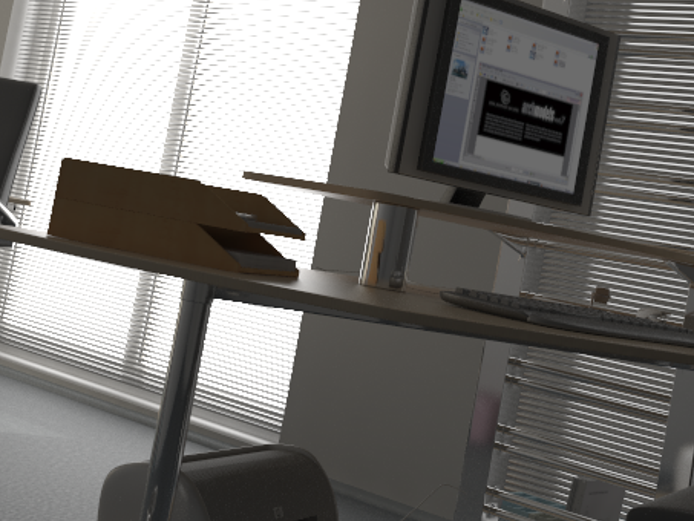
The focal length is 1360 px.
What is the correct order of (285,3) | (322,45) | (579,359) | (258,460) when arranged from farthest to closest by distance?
(285,3) > (322,45) > (579,359) > (258,460)

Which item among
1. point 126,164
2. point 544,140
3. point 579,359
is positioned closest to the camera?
point 544,140

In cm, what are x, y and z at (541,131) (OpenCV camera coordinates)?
(38, -25, 262)

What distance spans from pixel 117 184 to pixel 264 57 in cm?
305

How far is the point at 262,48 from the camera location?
4.97 m

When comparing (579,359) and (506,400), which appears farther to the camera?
(579,359)

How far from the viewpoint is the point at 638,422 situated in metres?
3.83

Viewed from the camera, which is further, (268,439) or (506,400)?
(268,439)

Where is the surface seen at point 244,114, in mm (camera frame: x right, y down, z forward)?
(-389, -555, 5127)

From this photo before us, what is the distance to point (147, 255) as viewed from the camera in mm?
1920

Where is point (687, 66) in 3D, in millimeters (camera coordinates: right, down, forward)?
(970, -552, 3831)

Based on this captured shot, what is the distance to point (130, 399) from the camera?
17.0 feet

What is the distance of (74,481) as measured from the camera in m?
3.84

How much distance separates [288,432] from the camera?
4.57m

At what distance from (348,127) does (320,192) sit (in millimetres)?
2215

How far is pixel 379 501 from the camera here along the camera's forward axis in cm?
426

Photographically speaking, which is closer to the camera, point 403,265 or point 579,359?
point 403,265

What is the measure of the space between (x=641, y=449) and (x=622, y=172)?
117 centimetres

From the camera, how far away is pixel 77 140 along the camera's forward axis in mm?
5576

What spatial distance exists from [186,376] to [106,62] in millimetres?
3903

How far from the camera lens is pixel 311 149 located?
4.88 m

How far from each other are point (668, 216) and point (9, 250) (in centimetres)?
304

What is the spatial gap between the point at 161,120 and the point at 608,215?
2160 mm
